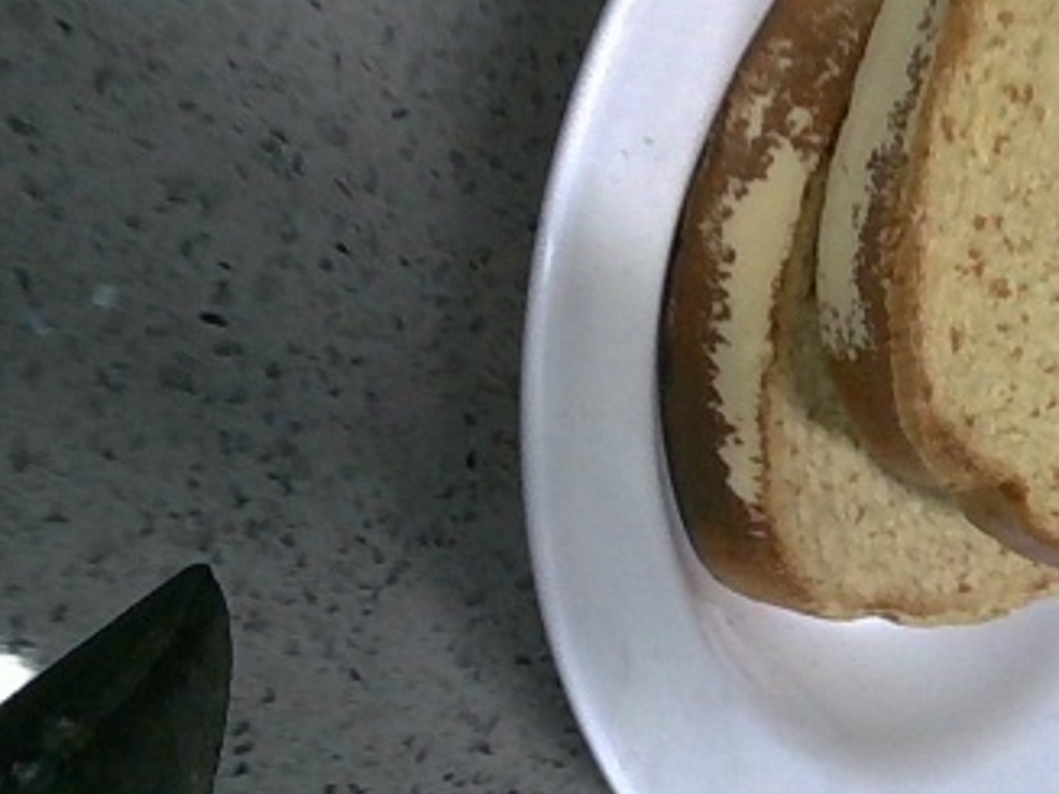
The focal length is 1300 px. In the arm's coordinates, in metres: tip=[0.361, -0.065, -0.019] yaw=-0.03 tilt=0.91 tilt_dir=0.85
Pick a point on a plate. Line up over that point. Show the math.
Plate: pixel (879, 792)
Where the gripper would land: (289, 613)
Error right in the picture: about 0.100 m
Error up in the picture: about -0.029 m
Picture right, in the arm's axes = (cos(yaw), sin(yaw)) = (cos(-0.03), sin(-0.03)) = (1.000, -0.030)
Picture up, in the arm's axes = (-sin(yaw), cos(yaw)) = (0.030, 1.000)
Move = error right * picture right + error up * picture up = 0.100 * (1.000, -0.030) + (-0.029) * (0.030, 1.000) = (0.099, -0.032) m
Goal = tip + move = (0.361, -0.065) + (0.099, -0.032) = (0.460, -0.097) m
Length of the move = sqrt(0.099^2 + (-0.032)^2) = 0.104 m
Lined up already (within 0.02 m)? 0.104 >= 0.02, so no
